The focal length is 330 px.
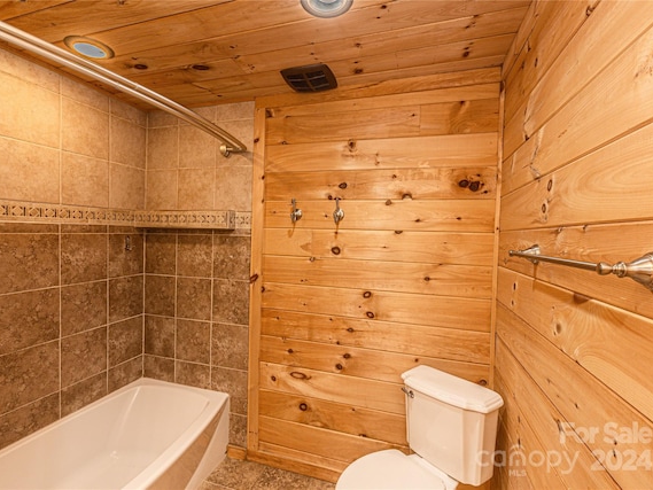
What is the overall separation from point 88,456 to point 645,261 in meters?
2.59

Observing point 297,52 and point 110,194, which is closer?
point 297,52

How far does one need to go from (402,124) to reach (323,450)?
191 cm

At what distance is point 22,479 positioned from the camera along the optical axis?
5.00ft

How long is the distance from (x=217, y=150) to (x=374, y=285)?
4.29ft

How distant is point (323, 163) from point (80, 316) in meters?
1.65

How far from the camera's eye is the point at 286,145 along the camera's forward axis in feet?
6.54

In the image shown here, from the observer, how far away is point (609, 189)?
723 millimetres

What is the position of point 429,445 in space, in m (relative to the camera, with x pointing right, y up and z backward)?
(0.46, -0.90, -1.51)

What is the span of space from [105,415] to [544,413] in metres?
2.28

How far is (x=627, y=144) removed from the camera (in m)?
0.67

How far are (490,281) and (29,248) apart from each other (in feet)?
7.54

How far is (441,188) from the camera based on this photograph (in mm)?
1763

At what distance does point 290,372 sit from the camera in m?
2.00

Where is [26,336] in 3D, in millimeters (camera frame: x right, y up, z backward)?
(-1478, -453, -1566)

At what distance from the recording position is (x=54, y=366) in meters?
1.71

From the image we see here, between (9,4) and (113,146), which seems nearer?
(9,4)

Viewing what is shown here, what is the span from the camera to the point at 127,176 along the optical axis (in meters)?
2.13

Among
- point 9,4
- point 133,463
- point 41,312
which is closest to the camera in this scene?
point 9,4

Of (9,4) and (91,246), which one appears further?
(91,246)

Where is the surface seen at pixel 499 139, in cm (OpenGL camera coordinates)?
(85, 52, -168)

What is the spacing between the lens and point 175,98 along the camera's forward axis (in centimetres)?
206

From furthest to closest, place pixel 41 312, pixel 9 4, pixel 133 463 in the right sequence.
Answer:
pixel 133 463
pixel 41 312
pixel 9 4
